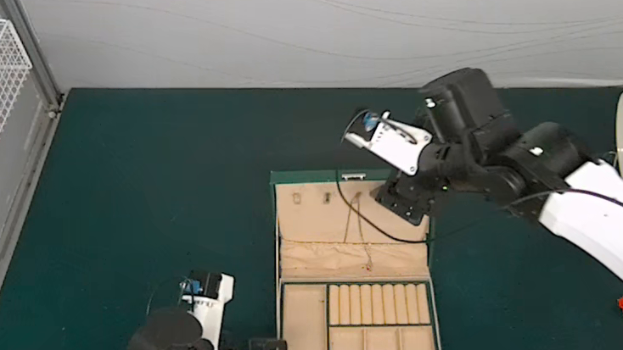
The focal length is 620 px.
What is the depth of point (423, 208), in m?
0.709
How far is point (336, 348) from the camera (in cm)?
86.2
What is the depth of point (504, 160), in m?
0.550
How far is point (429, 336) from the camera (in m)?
0.868
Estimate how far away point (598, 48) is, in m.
1.197
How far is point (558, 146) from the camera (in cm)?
55.1
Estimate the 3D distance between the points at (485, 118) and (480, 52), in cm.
65.2
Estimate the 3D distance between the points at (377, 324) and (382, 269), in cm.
8.6
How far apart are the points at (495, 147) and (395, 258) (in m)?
0.365
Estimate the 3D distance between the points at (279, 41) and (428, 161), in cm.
59.5
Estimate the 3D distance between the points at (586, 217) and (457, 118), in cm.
15.2
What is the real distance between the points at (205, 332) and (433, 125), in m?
0.311
